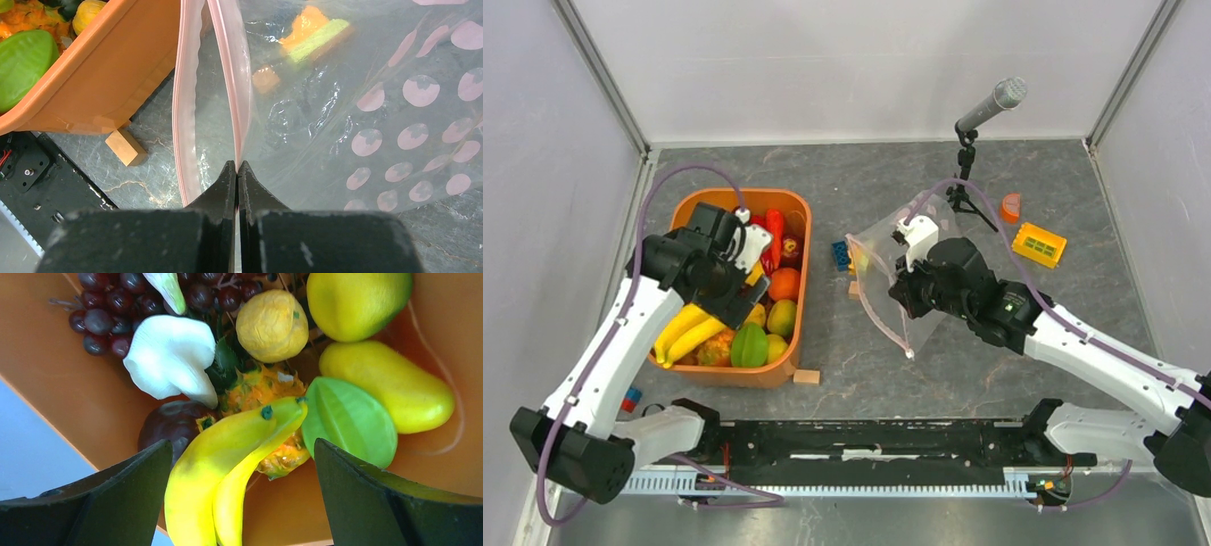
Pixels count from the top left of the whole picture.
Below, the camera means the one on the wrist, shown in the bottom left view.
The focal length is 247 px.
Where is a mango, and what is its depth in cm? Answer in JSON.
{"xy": [387, 387], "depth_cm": 17.5}
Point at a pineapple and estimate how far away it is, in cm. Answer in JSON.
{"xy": [256, 387], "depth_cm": 21.3}
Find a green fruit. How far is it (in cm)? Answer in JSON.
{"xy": [348, 420], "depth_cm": 17.3}
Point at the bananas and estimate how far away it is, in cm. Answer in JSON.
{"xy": [228, 461], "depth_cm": 15.2}
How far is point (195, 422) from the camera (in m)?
0.20
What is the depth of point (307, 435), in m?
0.19
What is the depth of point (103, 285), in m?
0.19
